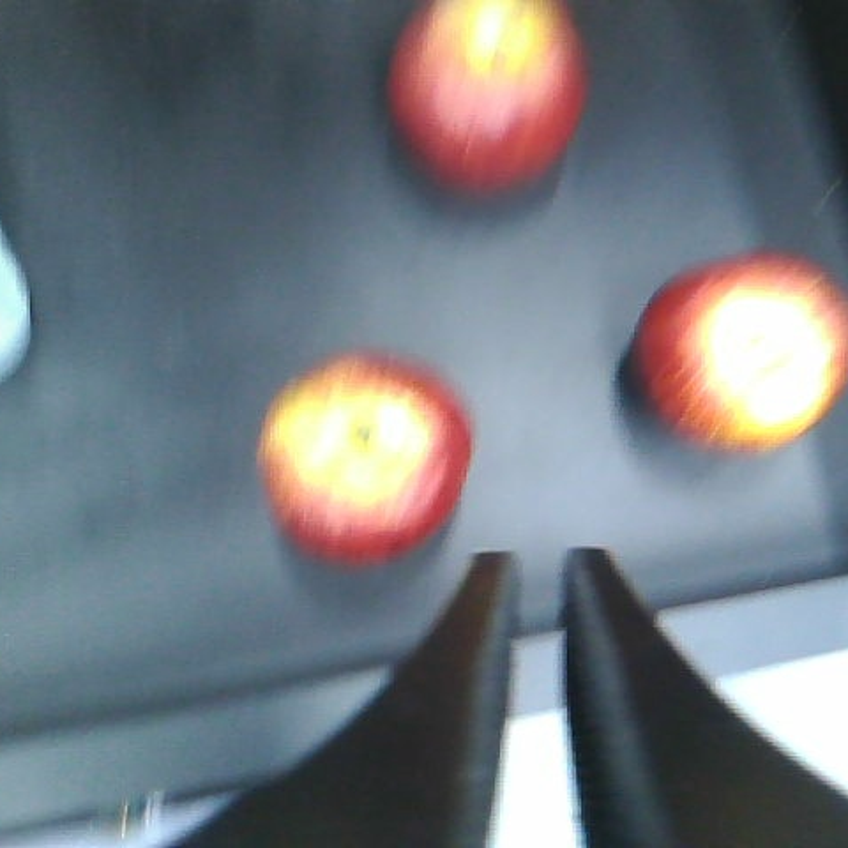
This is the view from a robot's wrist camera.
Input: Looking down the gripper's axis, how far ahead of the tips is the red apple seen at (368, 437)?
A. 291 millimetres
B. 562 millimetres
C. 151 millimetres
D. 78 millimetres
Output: C
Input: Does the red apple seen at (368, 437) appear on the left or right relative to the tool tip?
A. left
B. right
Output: A
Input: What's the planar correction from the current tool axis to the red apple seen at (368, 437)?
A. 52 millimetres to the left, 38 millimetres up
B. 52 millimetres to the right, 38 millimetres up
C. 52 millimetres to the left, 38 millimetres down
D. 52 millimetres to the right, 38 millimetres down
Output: C
